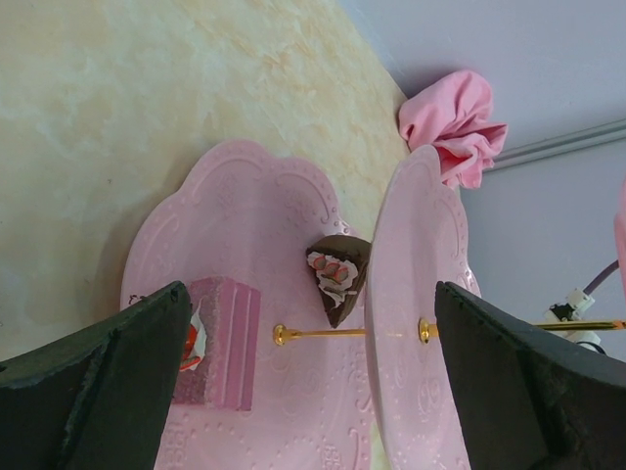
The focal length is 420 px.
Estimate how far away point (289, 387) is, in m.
0.289
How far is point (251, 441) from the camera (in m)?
0.250
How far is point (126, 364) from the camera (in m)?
0.097
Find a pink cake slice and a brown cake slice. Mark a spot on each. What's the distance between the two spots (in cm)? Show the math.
Pink cake slice: pixel (213, 386), depth ~ 19.9 cm
Brown cake slice: pixel (339, 252), depth ~ 33.1 cm
Gap in the image plane ~ 9.0 cm
Depth gap = 33.1 - 19.9 = 13.2 cm
Total distance = sqrt(gap in the image plane**2 + depth gap**2) = sqrt(9.0**2 + 13.2**2) = 16.0 cm
